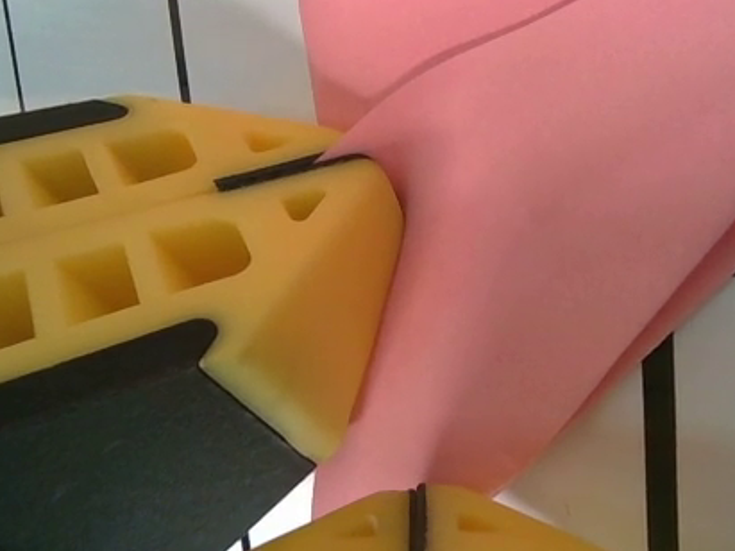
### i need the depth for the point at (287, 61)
About 121 mm.

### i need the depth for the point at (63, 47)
About 188 mm.

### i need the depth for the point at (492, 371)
About 95 mm.

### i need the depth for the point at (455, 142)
About 91 mm.

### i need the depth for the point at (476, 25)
About 90 mm.

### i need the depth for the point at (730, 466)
About 76 mm.

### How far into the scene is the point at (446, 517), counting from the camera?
About 80 mm.

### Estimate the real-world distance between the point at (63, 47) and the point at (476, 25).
About 139 mm.

